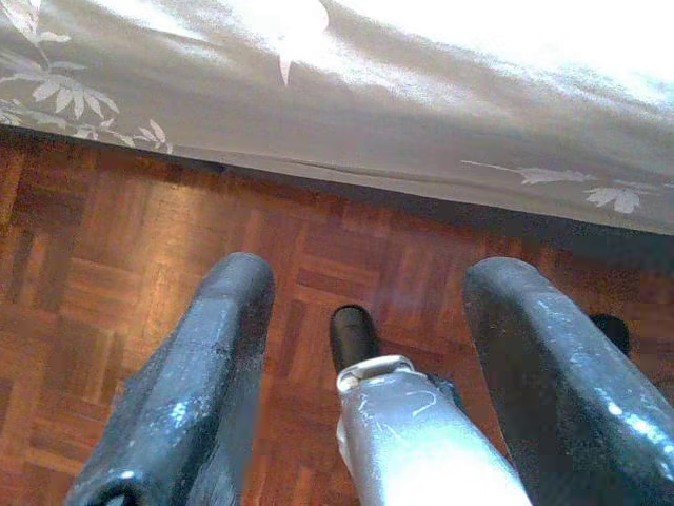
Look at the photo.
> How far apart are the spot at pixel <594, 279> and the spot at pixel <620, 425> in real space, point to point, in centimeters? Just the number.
71.8
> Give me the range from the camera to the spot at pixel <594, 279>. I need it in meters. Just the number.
0.670
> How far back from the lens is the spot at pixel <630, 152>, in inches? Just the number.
10.7
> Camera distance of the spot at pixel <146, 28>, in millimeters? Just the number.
284
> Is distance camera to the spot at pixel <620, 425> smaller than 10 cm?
yep
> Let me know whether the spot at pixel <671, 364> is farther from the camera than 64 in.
nope
